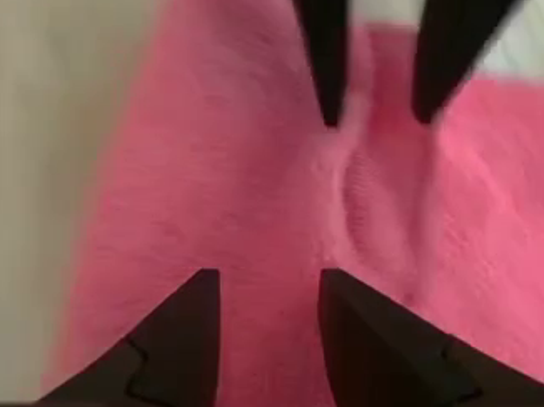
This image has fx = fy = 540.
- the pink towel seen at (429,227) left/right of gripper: right
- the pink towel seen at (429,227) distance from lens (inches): 6.8
